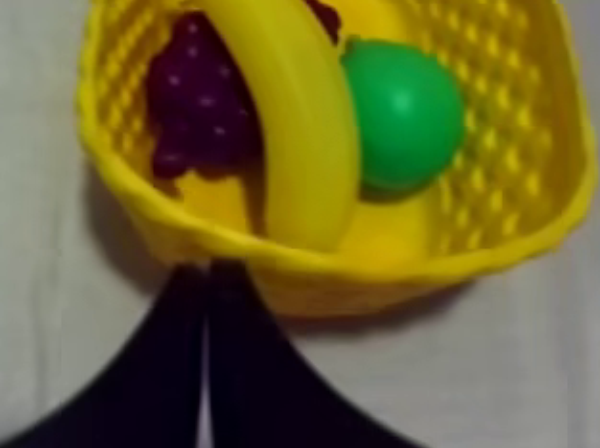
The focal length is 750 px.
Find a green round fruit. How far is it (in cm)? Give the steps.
Pixel: (409, 104)
Endpoints: (396, 45), (421, 184)
Span in pixels = √((421 − 396)² + (184 − 45)²) = 141 px
Actual span ≈ 6.0 cm
Depth = focal length × actual span ÷ span in pixels = 750 × 6.0 ÷ 141 = 31.9 cm
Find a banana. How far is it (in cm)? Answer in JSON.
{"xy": [271, 29], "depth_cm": 27.2}
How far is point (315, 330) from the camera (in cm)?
29.5
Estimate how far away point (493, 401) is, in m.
0.291
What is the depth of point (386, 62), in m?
0.304
